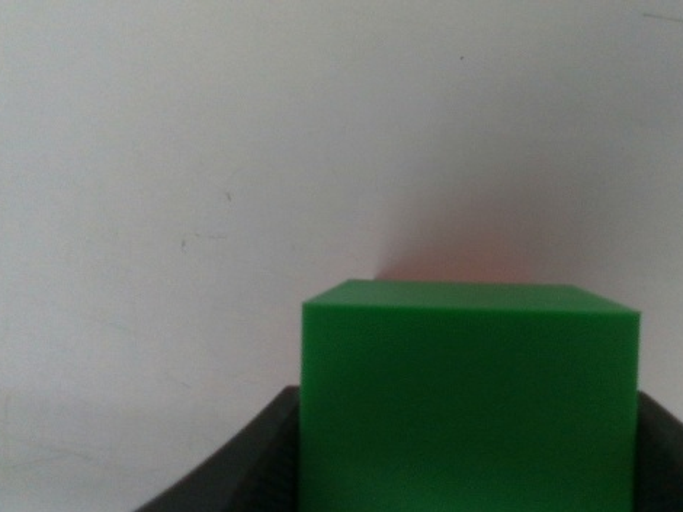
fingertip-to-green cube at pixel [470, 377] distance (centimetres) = 2
